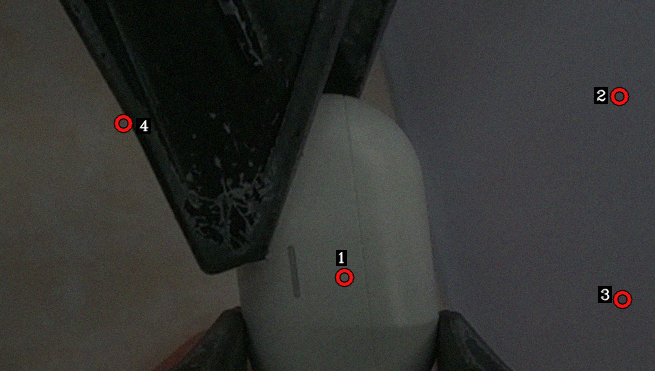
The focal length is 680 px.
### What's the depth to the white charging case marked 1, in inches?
5.0 inches

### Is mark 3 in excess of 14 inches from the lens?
yes

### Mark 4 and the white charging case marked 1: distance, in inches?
14.7 inches

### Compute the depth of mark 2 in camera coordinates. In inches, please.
22.0 inches

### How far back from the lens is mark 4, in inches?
18.4 inches

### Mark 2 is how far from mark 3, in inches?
6.7 inches

